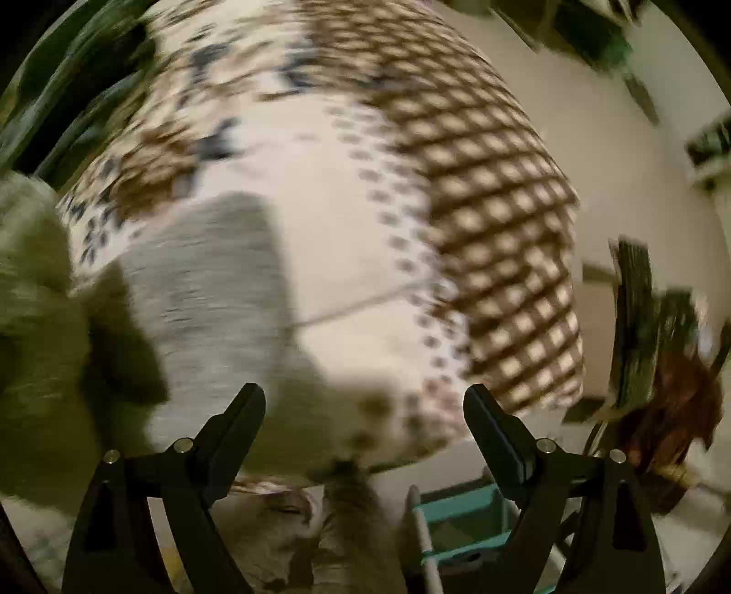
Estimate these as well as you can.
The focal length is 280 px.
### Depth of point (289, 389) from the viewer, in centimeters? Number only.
20.9

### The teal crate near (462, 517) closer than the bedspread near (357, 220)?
no

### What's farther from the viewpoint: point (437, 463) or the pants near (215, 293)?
point (437, 463)

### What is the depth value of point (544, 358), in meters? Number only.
0.215

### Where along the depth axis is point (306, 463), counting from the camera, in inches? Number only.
8.3

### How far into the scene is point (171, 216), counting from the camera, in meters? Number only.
0.198

